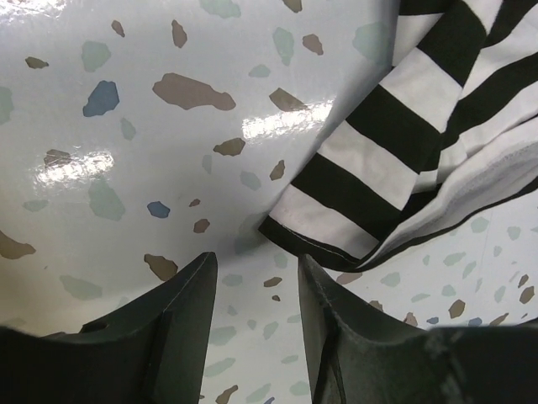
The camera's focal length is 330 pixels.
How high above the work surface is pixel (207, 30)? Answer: Approx. 0.0 centimetres
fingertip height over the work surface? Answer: Approx. 1.8 centimetres
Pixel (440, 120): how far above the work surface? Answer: Approx. 2.0 centimetres
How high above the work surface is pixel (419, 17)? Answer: Approx. 1.8 centimetres
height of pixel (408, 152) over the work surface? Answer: Approx. 1.7 centimetres
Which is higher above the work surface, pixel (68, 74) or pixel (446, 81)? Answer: Pixel (446, 81)
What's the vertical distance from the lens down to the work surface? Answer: Approx. 13.7 centimetres
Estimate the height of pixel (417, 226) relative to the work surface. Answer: Approx. 1.9 centimetres
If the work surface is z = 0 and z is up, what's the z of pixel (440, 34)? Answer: Approx. 2.1 centimetres
